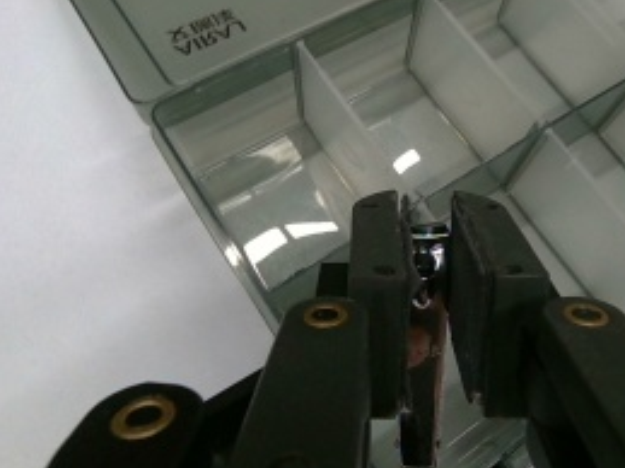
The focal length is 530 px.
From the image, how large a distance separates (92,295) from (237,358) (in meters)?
0.050

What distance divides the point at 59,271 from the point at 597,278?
175 mm

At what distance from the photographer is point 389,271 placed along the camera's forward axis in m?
0.081

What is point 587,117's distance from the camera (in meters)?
0.167

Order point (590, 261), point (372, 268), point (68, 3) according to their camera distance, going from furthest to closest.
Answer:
point (68, 3)
point (590, 261)
point (372, 268)

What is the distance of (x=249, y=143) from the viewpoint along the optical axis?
192 mm

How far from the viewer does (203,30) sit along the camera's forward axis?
0.194 meters

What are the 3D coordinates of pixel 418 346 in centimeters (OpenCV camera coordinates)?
(2.1, 2.2, 10.0)

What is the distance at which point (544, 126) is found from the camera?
14.7 cm

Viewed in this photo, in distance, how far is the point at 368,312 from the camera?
7.9cm

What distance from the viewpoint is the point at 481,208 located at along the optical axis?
9.7cm

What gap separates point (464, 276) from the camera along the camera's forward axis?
0.292ft

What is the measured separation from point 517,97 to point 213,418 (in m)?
0.130

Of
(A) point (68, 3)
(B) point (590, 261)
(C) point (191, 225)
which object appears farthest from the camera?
(A) point (68, 3)

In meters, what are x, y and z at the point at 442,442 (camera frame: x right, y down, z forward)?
(0.040, 0.064, 0.155)

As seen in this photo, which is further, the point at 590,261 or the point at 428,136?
the point at 428,136

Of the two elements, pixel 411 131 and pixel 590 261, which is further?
pixel 411 131

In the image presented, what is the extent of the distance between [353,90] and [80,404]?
0.455ft

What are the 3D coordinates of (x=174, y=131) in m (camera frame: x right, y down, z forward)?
(-0.040, -0.031, 0.165)

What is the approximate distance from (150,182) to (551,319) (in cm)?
15.4

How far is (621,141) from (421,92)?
79 mm

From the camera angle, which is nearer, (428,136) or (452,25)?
(452,25)

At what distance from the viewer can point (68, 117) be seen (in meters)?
0.201
